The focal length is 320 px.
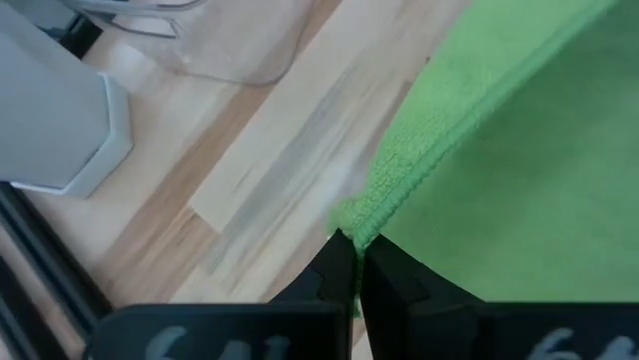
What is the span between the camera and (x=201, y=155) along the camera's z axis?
0.279m

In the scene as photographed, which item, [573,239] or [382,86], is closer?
[573,239]

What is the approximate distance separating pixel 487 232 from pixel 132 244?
27.6 cm

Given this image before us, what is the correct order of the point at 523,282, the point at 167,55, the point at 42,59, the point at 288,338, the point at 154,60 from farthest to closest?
the point at 154,60 > the point at 167,55 > the point at 42,59 > the point at 523,282 > the point at 288,338

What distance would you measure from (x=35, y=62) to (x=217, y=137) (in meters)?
0.129

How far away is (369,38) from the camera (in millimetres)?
264

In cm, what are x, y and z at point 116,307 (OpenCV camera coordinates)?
(-17.0, 10.2, 26.4)

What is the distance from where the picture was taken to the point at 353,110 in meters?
0.252

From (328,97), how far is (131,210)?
199mm

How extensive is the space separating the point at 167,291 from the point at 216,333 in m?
0.258

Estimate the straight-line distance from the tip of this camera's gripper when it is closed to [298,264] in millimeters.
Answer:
135

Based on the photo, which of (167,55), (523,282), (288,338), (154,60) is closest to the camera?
(288,338)

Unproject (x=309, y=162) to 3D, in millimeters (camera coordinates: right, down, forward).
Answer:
(-11, -16, 251)

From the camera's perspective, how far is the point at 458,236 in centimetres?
19.4

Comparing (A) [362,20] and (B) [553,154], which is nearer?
(B) [553,154]

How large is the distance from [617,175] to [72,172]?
15.30 inches

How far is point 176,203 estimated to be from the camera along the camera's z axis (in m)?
0.274

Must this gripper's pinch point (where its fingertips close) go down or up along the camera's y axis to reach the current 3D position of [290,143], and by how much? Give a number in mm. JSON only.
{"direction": "up", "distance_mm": 51}

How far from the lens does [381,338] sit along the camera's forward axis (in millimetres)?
75

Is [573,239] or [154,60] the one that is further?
[154,60]

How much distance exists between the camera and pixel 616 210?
182 mm

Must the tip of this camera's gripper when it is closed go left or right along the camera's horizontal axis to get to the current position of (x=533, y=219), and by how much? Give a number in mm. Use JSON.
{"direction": "right", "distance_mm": 114}

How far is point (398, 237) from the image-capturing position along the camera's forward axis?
0.200 meters

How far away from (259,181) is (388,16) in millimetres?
171

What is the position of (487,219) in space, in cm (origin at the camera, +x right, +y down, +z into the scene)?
(9.9, 2.2, 19.3)

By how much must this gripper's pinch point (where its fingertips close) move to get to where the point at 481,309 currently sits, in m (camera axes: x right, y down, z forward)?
(0.008, -0.005, -0.074)

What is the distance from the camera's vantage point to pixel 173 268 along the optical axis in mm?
260
